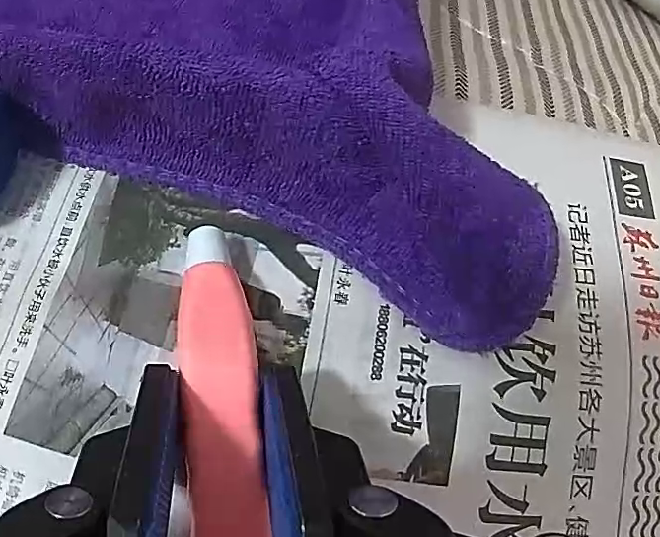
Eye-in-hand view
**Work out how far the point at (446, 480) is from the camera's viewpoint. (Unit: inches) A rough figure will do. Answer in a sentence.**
It's about 5 inches away.

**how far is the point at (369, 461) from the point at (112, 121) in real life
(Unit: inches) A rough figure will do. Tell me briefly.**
Best guess: 4 inches.

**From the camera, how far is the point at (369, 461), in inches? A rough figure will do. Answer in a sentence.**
That's 5 inches.

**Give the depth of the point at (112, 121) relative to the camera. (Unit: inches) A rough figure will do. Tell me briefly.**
About 5 inches.

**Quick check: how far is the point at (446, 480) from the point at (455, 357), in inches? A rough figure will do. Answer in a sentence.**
I'd say 1 inch.

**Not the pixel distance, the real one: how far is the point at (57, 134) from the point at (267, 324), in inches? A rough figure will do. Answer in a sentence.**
They're about 3 inches apart.

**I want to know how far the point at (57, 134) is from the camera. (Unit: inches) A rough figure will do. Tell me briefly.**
Depth: 6 inches.

